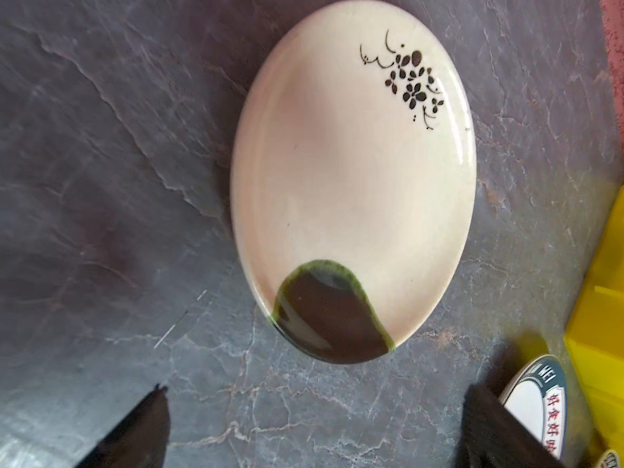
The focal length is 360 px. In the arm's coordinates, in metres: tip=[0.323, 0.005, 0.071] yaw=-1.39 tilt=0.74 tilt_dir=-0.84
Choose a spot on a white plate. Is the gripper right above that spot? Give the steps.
White plate: pixel (353, 152)
Going straight down, the gripper lands at: (224, 324)
Gap right in the image ≈ 0.064 m
Gap up in the image ≈ 0.065 m
Image right, in the arm's axes = (cos(yaw), sin(yaw)) = (cos(-1.39), sin(-1.39)) = (0.180, -0.984)
Image up, in the arm's axes = (-sin(yaw), cos(yaw)) = (0.984, 0.180)
Move = gap right * image right + gap up * image up = 0.064 * (0.180, -0.984) + 0.065 * (0.984, 0.180) = (0.075, -0.051) m
New position = tip + move = (0.323, 0.005) + (0.075, -0.051) = (0.398, -0.046) m
Distance to move = sqrt(0.075^2 + (-0.051)^2) = 0.091 m
Lined up (within 0.02 m)? 0.091 >= 0.02, so no
